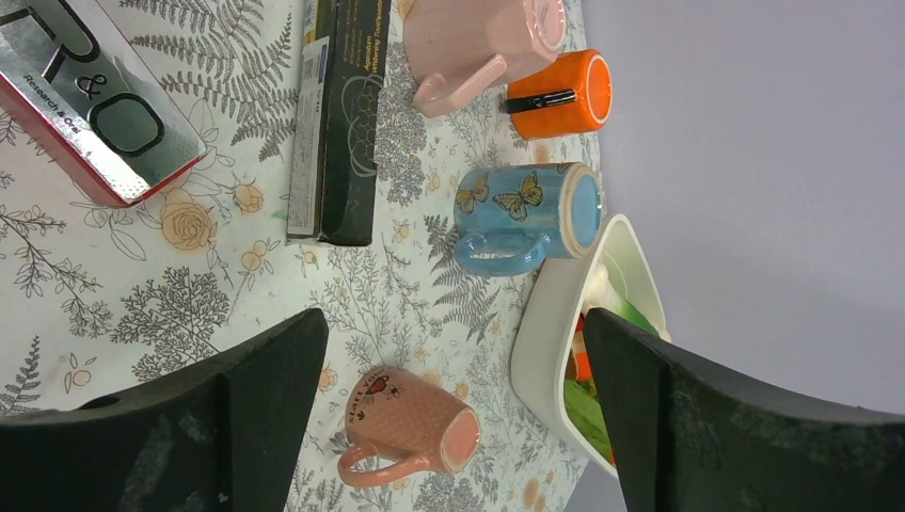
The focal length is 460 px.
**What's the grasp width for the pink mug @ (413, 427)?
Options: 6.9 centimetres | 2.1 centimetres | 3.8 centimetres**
6.9 centimetres

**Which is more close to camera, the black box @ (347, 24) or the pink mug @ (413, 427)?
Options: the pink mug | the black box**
the black box

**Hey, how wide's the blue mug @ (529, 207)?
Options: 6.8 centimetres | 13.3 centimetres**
13.3 centimetres

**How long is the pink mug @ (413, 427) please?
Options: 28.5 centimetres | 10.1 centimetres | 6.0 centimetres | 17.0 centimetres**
10.1 centimetres

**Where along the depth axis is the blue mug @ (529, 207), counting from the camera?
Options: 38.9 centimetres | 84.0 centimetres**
38.9 centimetres

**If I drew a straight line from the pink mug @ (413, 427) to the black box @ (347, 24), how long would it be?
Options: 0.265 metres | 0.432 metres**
0.265 metres

